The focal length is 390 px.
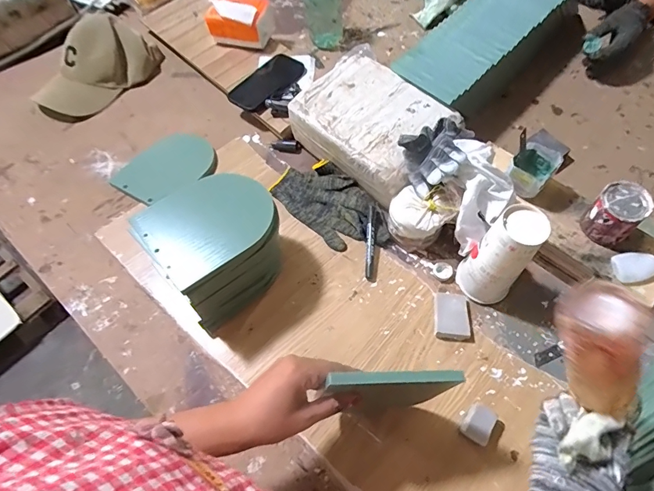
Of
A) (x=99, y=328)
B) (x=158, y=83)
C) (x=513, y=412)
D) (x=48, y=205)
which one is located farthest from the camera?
(x=158, y=83)

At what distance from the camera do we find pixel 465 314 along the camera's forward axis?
59.0 centimetres

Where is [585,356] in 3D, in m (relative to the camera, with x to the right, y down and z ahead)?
(0.204, 0.088, 0.295)

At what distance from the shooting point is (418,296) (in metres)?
0.63

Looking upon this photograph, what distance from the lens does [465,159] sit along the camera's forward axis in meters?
0.57

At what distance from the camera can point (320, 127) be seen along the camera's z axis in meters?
0.69

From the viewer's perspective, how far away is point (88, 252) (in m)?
0.72

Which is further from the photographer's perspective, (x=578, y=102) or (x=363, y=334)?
(x=578, y=102)

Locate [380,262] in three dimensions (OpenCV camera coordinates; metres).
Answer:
(0.092, 0.029, 0.663)

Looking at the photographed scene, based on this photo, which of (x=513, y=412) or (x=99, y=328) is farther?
(x=99, y=328)

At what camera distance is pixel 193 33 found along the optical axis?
3.167 feet

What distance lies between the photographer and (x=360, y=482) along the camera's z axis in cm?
50.5

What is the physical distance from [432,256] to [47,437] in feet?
1.85

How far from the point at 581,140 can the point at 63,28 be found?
45.55 inches

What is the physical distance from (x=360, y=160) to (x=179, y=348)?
0.41 m

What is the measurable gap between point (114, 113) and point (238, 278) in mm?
609

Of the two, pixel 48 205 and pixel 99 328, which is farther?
pixel 48 205

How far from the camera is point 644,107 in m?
0.75

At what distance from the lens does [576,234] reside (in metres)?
0.58

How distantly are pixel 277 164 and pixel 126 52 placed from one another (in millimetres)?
440

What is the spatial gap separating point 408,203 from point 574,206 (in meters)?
0.27

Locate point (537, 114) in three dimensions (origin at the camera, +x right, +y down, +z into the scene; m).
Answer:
(0.432, -0.267, 0.775)

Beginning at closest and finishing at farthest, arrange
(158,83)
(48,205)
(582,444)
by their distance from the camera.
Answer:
(582,444) < (48,205) < (158,83)
